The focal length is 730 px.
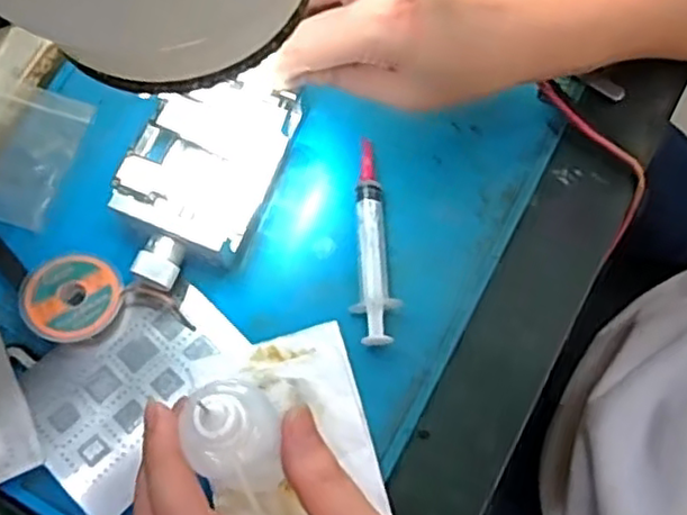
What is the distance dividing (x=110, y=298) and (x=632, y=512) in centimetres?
28.3

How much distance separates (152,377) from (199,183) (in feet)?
0.302

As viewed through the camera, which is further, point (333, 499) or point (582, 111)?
point (582, 111)

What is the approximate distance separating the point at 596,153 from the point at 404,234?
108mm

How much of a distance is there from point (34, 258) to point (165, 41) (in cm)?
20.2

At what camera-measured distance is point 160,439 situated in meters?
0.259

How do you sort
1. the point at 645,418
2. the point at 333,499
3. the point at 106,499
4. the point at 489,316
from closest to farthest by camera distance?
the point at 333,499
the point at 106,499
the point at 489,316
the point at 645,418

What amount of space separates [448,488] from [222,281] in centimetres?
14.3

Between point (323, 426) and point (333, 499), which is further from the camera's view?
point (323, 426)

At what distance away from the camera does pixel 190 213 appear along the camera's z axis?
13.34 inches

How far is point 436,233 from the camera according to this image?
362mm

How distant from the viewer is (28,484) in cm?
33.2

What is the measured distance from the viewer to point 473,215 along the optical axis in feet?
1.199

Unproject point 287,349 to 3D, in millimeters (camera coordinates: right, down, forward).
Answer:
(-26, 43, 346)

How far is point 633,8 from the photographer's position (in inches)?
13.01

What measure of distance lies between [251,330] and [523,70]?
175 millimetres

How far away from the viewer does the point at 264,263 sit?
36.2cm

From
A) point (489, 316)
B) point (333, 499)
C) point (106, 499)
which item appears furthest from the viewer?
point (489, 316)

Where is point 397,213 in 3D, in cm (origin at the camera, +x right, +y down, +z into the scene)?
(2.7, -2.2, 36.4)

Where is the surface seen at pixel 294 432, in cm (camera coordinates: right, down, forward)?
(-1.8, 6.5, 27.3)

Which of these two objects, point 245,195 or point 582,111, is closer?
point 245,195

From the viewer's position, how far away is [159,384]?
0.341 metres

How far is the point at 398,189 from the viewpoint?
0.368 m
